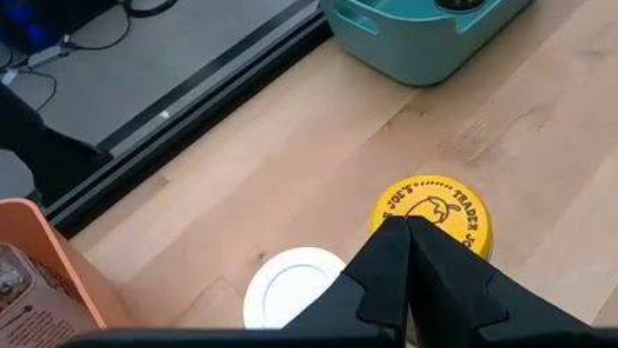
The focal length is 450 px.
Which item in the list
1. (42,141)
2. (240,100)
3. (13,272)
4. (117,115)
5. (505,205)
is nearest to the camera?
(13,272)

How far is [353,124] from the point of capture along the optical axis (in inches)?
13.73

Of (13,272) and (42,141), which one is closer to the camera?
(13,272)

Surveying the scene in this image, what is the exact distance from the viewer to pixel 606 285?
9.40 inches

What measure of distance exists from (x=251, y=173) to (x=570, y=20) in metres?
0.30

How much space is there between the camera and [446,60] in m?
0.32

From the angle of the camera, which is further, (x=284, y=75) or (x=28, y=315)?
(x=284, y=75)

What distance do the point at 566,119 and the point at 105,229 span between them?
34.9 centimetres

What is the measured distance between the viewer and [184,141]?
1.225 feet

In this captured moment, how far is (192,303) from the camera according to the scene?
29.8cm

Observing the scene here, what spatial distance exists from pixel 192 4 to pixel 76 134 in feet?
2.54

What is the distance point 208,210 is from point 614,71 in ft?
1.07

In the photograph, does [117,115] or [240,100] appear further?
[117,115]

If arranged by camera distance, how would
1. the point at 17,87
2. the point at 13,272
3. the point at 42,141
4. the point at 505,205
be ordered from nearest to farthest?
the point at 13,272, the point at 505,205, the point at 42,141, the point at 17,87

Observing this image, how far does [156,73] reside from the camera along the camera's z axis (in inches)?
72.36

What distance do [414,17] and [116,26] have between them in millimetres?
2013

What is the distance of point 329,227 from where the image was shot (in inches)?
11.99

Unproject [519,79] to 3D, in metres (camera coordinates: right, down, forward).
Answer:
(0.167, -0.075, 0.336)

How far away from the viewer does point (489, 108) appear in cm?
32.7

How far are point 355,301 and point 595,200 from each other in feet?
0.88

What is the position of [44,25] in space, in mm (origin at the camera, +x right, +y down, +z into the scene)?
(-1158, -658, 2082)

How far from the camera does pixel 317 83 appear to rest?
38.4cm

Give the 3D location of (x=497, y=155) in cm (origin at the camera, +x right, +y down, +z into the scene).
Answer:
(13.3, -1.3, 30.3)
